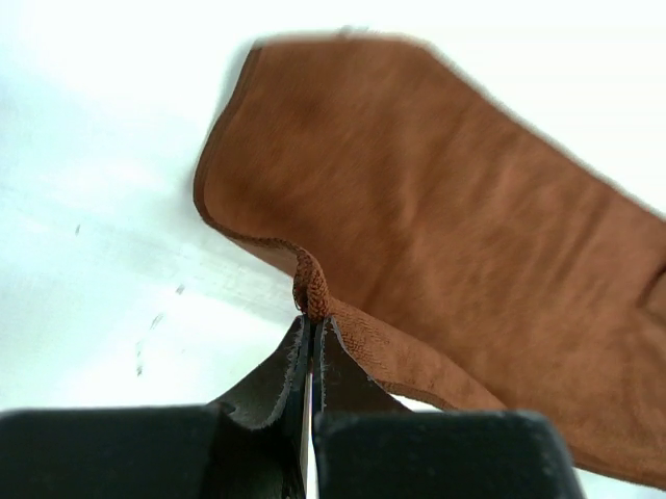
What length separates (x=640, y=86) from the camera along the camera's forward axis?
1.149 feet

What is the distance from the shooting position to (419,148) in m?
0.269

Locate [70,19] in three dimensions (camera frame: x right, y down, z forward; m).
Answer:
(-0.123, -0.106, 0.183)

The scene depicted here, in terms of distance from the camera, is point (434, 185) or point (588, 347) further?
point (588, 347)

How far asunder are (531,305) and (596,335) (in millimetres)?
88

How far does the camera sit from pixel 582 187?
335 millimetres

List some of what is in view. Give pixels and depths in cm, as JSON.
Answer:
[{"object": "towel", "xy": [437, 219], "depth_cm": 28.3}]

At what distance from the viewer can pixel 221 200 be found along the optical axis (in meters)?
0.230

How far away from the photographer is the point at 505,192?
0.302 m

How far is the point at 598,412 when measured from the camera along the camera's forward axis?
1.229 ft

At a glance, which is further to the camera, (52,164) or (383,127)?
(383,127)

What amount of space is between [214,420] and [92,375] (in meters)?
0.242

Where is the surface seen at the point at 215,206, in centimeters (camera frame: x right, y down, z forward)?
(-7.0, -2.6, 22.9)

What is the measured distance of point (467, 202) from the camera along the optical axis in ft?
0.952

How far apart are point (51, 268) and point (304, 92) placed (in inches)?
6.51

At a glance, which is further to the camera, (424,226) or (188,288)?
(424,226)

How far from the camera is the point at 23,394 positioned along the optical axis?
218 millimetres
